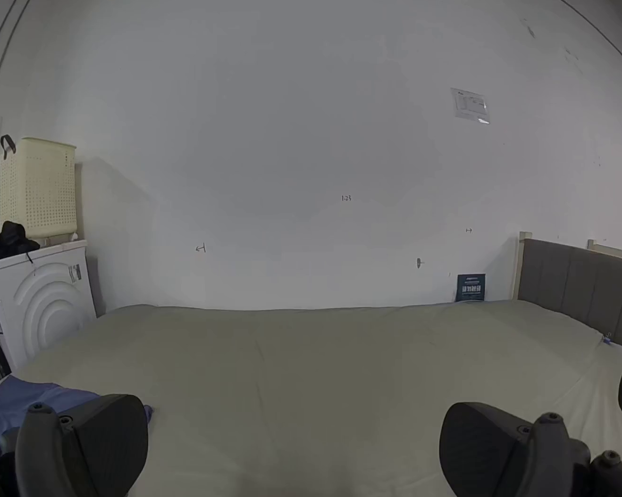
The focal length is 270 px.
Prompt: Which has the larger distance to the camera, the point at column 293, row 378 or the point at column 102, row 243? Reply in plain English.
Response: The point at column 102, row 243 is more distant.

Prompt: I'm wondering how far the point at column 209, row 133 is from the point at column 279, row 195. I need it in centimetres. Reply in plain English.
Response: About 43 centimeters, straight-line.

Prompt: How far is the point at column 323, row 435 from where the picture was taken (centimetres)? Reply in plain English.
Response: That's 39 centimeters.

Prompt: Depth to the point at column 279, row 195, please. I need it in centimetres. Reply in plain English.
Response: Looks like 111 centimeters.

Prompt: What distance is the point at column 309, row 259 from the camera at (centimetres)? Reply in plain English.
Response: Its depth is about 113 centimeters.

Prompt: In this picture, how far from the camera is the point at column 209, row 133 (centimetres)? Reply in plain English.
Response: I'd estimate 107 centimeters.

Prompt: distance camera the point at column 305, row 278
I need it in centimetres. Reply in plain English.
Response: 114 centimeters.

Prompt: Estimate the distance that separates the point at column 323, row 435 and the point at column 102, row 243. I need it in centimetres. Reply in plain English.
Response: That's roughly 135 centimeters.

